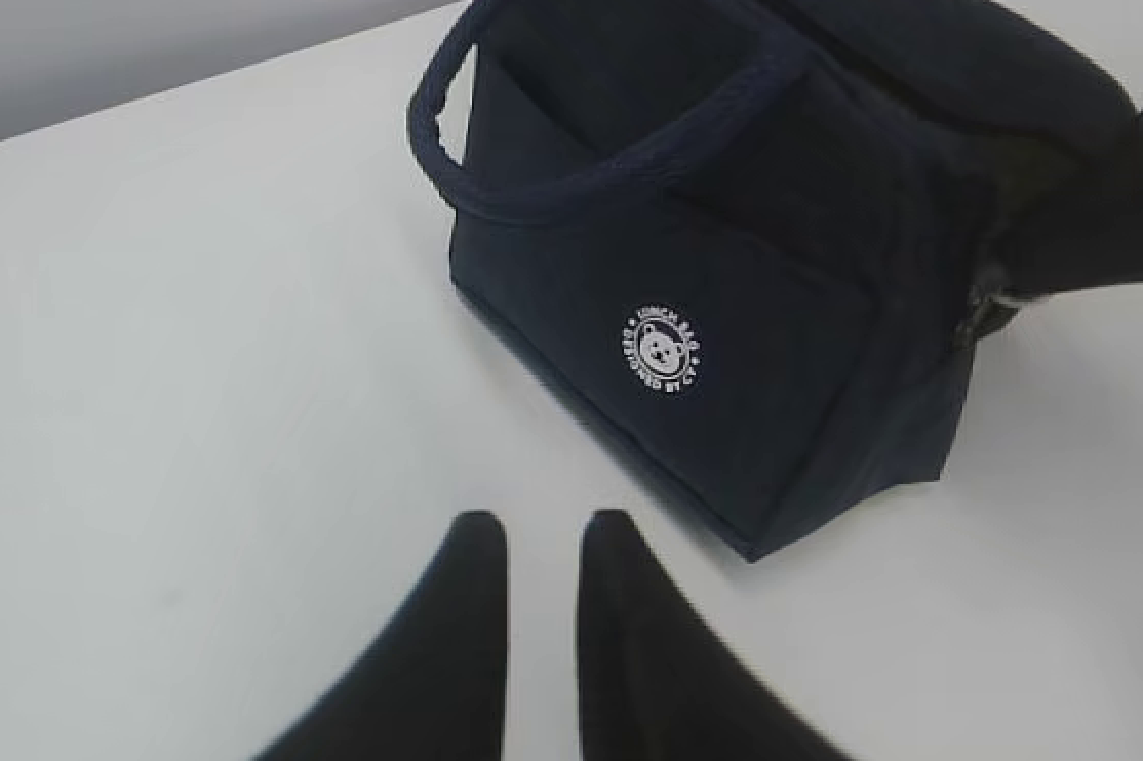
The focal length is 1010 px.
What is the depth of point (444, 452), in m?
0.45
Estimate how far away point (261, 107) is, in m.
0.59
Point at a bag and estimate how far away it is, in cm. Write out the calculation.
Position in the image: (758, 154)
Edge pixels: (473, 0), (971, 347)
Apparent span = √((971 - 473)² + (347 - 0)²) = 607 px
Physical span ≈ 19.5 cm
Distance = focal length × physical span / apparent span = 1010 × 19.5 / 607 = 32.4 cm
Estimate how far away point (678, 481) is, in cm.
41.7
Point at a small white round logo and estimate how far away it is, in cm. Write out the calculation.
Position in the image: (661, 345)
Edge pixels: (631, 316), (694, 380)
Apparent span = √((694 - 631)² + (380 - 316)²) = 90 px
Physical span ≈ 3.3 cm
Distance = focal length × physical span / apparent span = 1010 × 3.3 / 90 = 37.0 cm
